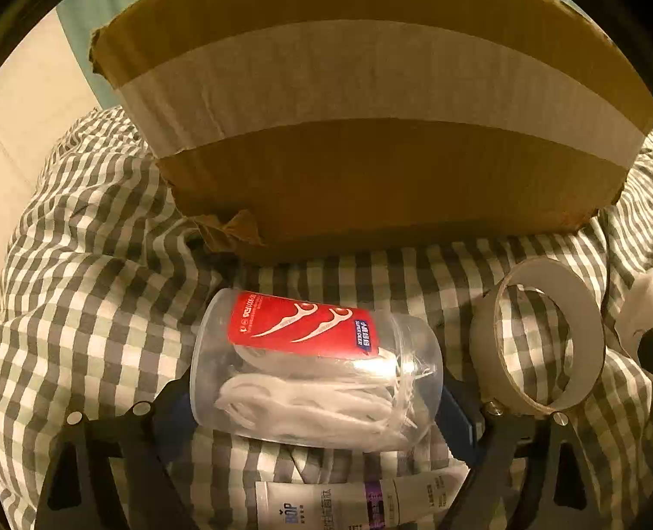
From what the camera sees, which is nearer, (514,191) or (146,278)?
(514,191)

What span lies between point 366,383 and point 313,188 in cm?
6.8

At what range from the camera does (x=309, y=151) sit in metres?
0.076

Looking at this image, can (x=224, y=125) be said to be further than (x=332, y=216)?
No

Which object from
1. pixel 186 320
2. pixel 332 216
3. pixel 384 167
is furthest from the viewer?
pixel 186 320

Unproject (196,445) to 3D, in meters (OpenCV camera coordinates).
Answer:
(-0.054, 0.074, 0.082)

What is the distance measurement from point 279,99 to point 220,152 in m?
0.025

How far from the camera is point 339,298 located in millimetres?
142

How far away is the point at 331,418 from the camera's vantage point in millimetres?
77

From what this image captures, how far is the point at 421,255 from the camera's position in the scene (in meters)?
0.149

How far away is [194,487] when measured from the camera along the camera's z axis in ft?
0.221

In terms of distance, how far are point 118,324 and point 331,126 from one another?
0.400ft

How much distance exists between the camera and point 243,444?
0.097 metres

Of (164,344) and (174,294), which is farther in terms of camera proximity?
(174,294)

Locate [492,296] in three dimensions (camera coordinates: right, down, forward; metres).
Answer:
(0.080, 0.014, 0.110)

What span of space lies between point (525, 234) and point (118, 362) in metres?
0.242

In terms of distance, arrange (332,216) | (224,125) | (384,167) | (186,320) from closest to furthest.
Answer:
1. (224,125)
2. (384,167)
3. (332,216)
4. (186,320)

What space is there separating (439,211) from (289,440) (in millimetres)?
110

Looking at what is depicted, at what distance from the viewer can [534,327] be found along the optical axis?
0.116 m

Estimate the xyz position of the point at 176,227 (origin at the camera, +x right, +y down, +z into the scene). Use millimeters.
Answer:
(-86, -23, 135)

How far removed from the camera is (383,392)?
0.080 meters

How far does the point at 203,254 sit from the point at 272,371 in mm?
85

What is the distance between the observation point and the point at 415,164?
0.274 ft
